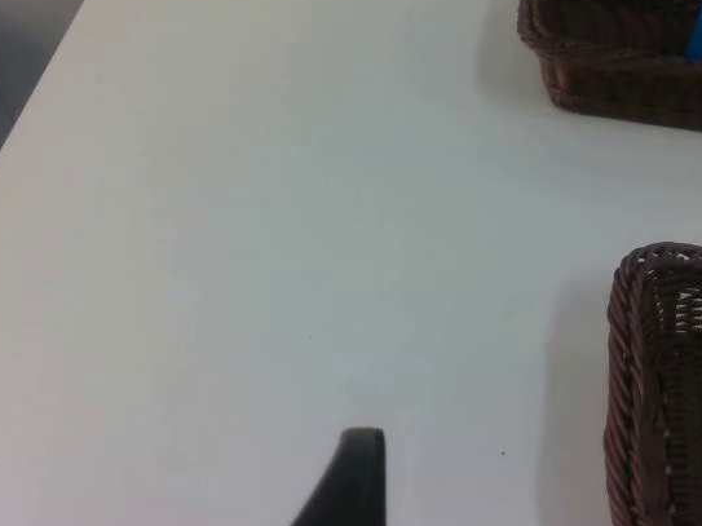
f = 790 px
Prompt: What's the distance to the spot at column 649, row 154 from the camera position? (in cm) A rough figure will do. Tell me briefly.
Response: The camera is separated from the spot at column 649, row 154 by 57 cm.

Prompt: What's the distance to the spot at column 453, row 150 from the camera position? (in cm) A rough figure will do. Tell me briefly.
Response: The camera is separated from the spot at column 453, row 150 by 58 cm.

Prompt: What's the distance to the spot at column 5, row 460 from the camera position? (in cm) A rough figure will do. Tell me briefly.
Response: The camera is separated from the spot at column 5, row 460 by 43 cm.

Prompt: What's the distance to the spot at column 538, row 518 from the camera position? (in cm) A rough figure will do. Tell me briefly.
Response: The camera is separated from the spot at column 538, row 518 by 40 cm.

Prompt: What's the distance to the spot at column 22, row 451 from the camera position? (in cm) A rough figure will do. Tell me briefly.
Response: The camera is separated from the spot at column 22, row 451 by 43 cm.

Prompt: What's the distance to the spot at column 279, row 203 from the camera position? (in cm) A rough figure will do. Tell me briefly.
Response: The camera is separated from the spot at column 279, row 203 by 55 cm.

